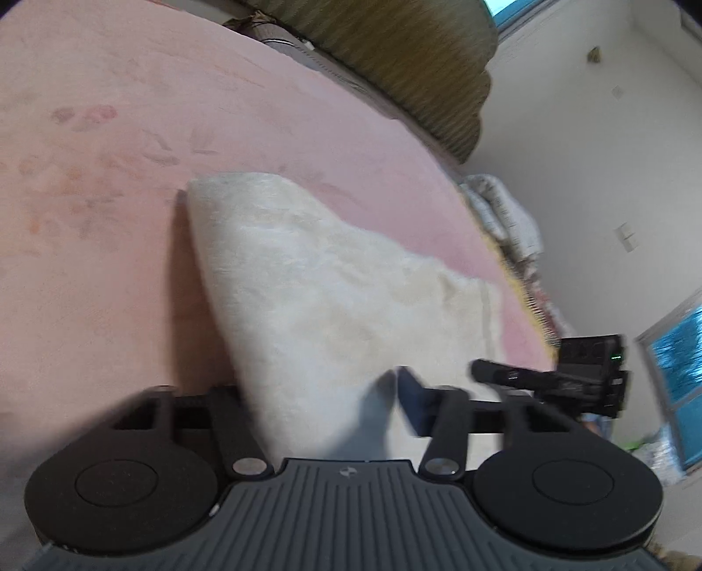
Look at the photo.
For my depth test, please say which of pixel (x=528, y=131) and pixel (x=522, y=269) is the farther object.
Probably pixel (x=528, y=131).
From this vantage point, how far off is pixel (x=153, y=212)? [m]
0.14 m from the camera.
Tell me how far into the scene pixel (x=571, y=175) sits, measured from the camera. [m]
I'd say 1.55 m.
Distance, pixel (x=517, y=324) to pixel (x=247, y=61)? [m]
approx 0.62 m
